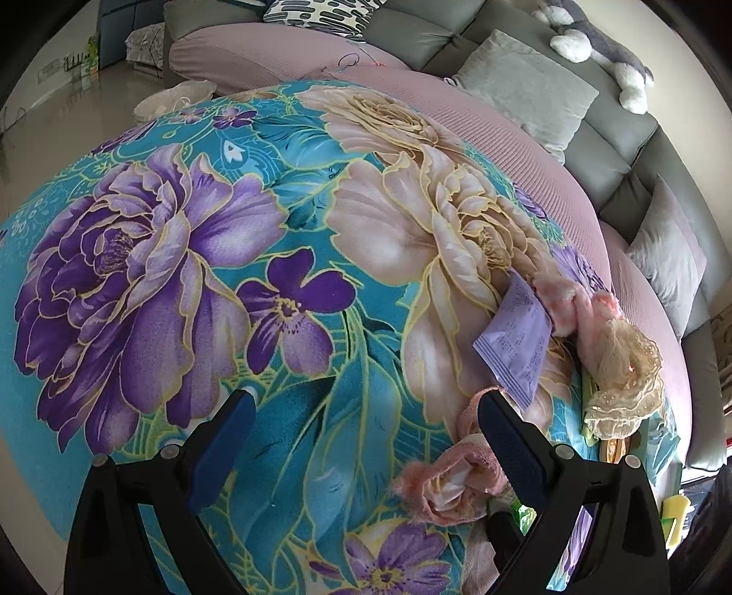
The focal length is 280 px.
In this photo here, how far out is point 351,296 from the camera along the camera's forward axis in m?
0.161

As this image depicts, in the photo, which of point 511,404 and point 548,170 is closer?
point 511,404

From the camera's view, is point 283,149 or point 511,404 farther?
point 283,149

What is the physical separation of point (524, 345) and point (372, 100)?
1.158 ft

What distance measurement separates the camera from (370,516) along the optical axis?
0.368 ft

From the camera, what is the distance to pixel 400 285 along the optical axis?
7.02 inches

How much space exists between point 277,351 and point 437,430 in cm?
9.8

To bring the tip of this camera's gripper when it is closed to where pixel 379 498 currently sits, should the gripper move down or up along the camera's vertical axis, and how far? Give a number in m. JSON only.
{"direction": "down", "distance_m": 0.056}

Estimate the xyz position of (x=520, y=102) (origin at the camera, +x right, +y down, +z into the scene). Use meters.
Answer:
(0.425, -0.580, 0.512)

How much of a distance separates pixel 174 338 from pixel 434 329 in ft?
0.496

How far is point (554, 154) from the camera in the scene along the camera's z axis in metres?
0.548

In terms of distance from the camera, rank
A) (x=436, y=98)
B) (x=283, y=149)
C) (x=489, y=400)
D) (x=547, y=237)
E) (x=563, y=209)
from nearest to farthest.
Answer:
(x=489, y=400) < (x=283, y=149) < (x=547, y=237) < (x=563, y=209) < (x=436, y=98)

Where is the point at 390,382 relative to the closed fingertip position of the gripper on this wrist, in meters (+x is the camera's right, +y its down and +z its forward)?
(0.014, 0.001, 0.018)

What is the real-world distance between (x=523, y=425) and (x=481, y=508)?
0.245 ft

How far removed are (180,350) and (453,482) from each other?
146 mm

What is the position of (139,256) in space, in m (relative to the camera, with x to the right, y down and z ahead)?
(-0.131, -0.034, 0.122)

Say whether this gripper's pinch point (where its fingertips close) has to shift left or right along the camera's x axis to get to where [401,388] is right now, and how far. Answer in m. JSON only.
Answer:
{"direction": "right", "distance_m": 0.020}

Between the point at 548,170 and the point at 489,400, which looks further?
the point at 548,170

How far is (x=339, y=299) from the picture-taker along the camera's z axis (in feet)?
0.516

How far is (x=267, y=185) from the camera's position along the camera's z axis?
0.181 m

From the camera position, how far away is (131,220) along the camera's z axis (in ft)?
0.415

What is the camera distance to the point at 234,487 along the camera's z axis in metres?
0.099

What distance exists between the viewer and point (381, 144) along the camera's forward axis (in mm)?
236

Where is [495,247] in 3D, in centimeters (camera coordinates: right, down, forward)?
(11.9, -6.2, 23.1)

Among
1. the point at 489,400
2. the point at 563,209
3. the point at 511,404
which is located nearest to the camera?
the point at 489,400

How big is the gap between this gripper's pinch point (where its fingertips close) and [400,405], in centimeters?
2.8

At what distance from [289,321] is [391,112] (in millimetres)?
314
